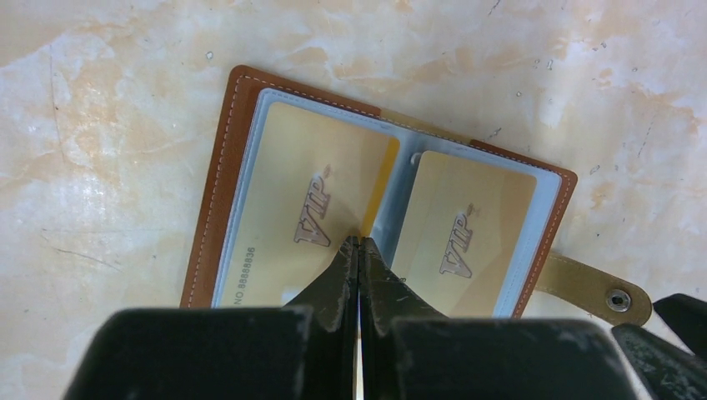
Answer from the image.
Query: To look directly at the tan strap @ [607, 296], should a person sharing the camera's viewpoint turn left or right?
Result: Right.
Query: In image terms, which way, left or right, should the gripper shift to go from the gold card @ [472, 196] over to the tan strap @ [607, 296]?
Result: Right.
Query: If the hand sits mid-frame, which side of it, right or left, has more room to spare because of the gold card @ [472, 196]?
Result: Left.
